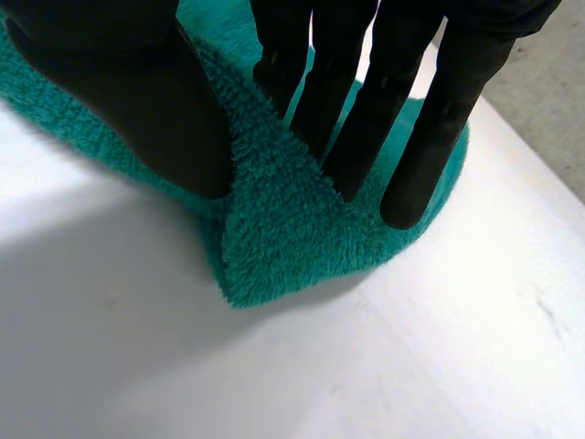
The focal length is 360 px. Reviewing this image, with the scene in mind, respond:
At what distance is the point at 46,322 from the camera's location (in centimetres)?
11.2

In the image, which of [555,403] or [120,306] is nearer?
[120,306]

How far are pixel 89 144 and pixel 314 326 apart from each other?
12.0 cm

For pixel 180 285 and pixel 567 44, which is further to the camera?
pixel 567 44

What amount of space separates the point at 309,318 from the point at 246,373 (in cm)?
3.7

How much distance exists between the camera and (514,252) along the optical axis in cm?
30.4

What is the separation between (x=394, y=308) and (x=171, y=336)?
11.5 cm

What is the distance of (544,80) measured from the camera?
528 millimetres

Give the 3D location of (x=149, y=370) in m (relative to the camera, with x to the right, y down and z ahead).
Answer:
(-0.047, 0.052, 0.119)

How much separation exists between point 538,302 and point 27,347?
324 millimetres

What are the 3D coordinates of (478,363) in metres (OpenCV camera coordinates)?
(0.107, 0.083, 0.203)

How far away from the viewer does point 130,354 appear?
119mm

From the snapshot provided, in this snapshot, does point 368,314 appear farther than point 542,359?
No

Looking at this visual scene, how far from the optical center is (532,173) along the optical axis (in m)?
0.483

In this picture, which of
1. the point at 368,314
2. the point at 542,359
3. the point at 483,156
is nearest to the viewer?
the point at 368,314

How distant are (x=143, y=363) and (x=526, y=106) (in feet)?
2.103

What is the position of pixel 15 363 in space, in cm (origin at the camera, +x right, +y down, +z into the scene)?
(-8.1, 4.3, 10.5)

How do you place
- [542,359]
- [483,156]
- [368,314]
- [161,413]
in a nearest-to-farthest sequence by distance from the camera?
[161,413]
[368,314]
[542,359]
[483,156]

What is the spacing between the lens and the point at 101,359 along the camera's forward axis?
0.376ft

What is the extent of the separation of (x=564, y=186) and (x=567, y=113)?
0.108 meters

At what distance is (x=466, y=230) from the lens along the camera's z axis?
28.1cm

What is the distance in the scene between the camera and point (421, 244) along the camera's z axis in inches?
9.23

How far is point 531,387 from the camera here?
21.5 cm
